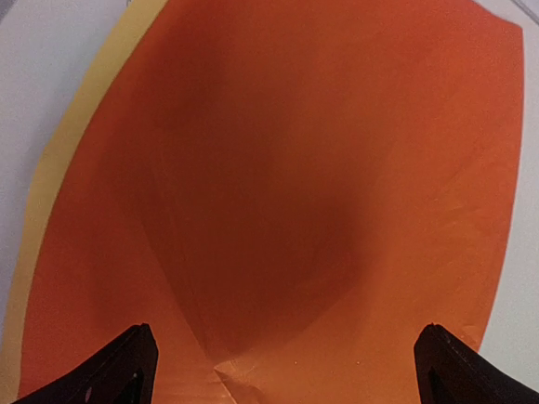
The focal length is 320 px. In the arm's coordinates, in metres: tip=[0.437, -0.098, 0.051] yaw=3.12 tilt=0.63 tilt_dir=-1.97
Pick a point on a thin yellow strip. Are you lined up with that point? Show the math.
Thin yellow strip: pixel (56, 155)
Where the gripper would land if lowered straight down: (262, 307)
Gap right in the picture ~ -0.109 m
Gap up in the picture ~ 0.072 m
Picture right, in the arm's axes = (cos(yaw), sin(yaw)) = (cos(3.12), sin(3.12)) = (-1.000, 0.022)
Picture up, in the arm's axes = (-sin(yaw), cos(yaw)) = (-0.022, -1.000)
Move = gap right * picture right + gap up * picture up = -0.109 * (-1.000, 0.022) + 0.072 * (-0.022, -1.000) = (0.107, -0.074) m
Goal = tip + move = (0.437, -0.098) + (0.107, -0.074) = (0.544, -0.172) m
Length of the move = sqrt(0.107**2 + (-0.074)**2) = 0.130 m
Lined up (within 0.02 m)? 0.130 >= 0.02, so no
